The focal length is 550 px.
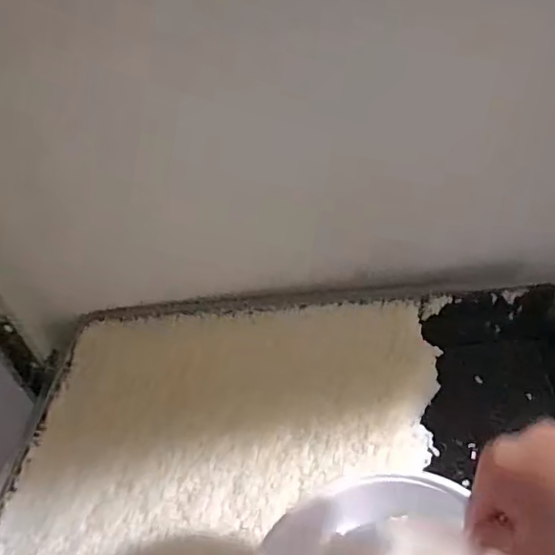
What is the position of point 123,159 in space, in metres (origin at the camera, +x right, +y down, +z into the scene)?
(-0.154, -0.123, 0.638)

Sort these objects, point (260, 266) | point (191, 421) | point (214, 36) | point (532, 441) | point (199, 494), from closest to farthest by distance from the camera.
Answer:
point (532, 441) < point (199, 494) < point (191, 421) < point (214, 36) < point (260, 266)

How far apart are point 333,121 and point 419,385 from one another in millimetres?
335

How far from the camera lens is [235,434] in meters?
0.540

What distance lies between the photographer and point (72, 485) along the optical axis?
534mm

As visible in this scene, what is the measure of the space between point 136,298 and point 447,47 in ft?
1.554

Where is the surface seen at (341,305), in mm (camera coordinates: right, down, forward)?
(82, 35, 650)

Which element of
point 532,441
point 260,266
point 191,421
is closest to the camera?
point 532,441

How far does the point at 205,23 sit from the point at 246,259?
0.843 ft

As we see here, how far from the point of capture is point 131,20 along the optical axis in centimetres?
59.9

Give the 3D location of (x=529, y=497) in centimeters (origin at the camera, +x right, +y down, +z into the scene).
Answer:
(10.3, 9.0, 20.3)

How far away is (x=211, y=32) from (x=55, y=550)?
20.47 inches

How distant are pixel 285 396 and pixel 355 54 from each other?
404mm

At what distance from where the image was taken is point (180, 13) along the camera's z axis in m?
0.609

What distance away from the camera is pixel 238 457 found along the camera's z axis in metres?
0.518

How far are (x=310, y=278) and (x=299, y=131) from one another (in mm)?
178

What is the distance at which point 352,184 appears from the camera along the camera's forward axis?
0.691 meters

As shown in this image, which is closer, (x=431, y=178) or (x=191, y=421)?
(x=191, y=421)

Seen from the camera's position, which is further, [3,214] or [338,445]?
[3,214]

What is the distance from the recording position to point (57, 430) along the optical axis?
586 mm

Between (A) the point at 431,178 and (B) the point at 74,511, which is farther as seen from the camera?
(A) the point at 431,178

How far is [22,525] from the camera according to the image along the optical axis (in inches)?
20.13

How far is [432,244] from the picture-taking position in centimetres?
69.7
